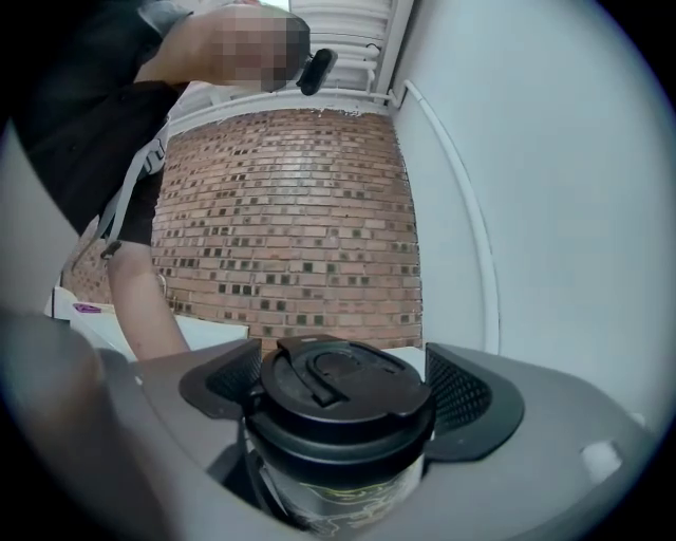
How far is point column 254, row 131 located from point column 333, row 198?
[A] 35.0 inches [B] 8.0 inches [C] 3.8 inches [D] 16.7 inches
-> [A] 35.0 inches
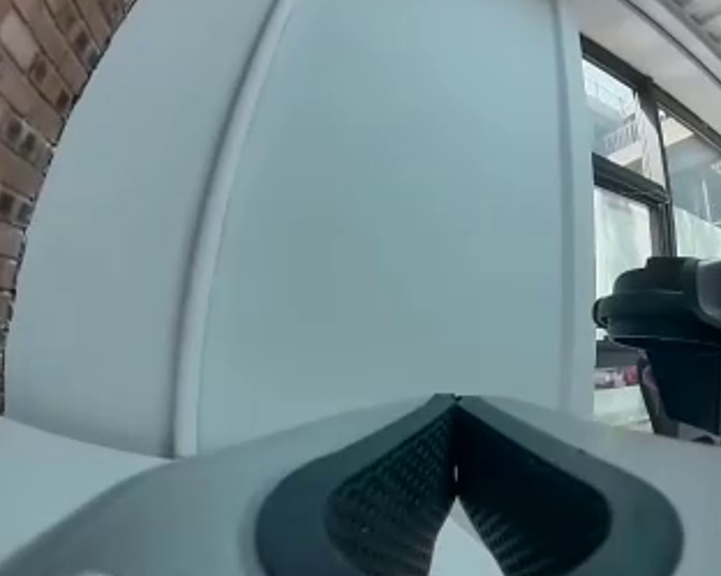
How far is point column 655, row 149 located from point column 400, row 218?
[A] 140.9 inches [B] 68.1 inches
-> [B] 68.1 inches
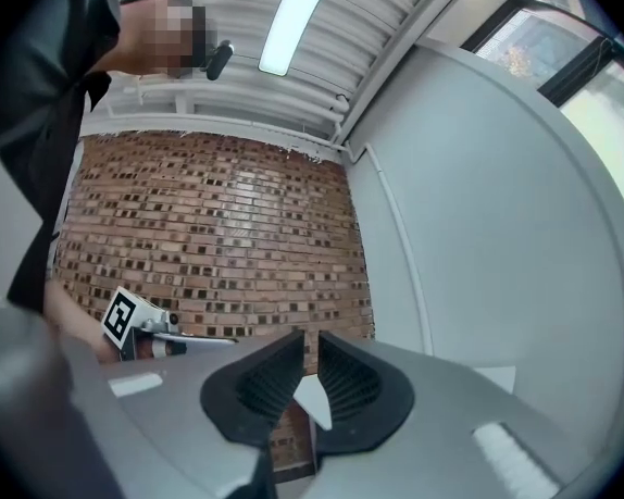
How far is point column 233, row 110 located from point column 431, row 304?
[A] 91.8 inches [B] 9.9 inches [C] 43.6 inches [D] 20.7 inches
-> [A] 91.8 inches
